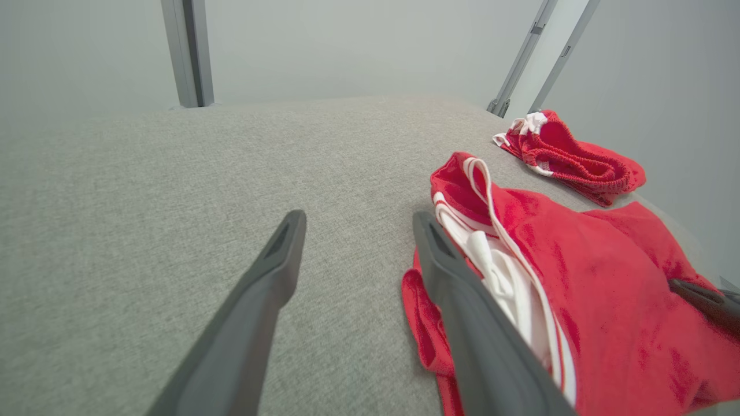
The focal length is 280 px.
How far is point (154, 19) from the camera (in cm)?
44.8
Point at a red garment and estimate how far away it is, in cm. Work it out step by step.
Position in the image: (569, 156)
Edges: (513, 122), (628, 194)
Span in pixels = sqrt((628 - 513)**2 + (194 - 122)**2) = 136 px
Actual span ~ 14.5 cm
Distance from the camera = focal length * actual span / span in pixels = 280 * 14.5 / 136 = 29.9 cm
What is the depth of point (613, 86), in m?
0.913
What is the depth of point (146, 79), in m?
0.491
